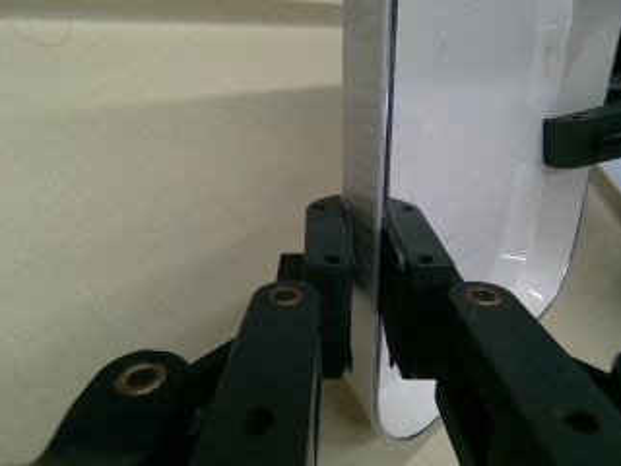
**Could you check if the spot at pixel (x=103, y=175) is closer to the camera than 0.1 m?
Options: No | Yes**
No

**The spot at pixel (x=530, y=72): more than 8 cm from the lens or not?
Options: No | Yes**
Yes

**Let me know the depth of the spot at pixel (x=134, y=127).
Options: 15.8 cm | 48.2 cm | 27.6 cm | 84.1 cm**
15.8 cm

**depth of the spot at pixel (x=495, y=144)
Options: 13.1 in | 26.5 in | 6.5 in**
6.5 in

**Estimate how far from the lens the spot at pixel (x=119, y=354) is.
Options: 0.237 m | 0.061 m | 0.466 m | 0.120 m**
0.120 m

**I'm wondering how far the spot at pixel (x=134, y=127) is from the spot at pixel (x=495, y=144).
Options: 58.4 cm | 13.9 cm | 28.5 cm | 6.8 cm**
13.9 cm

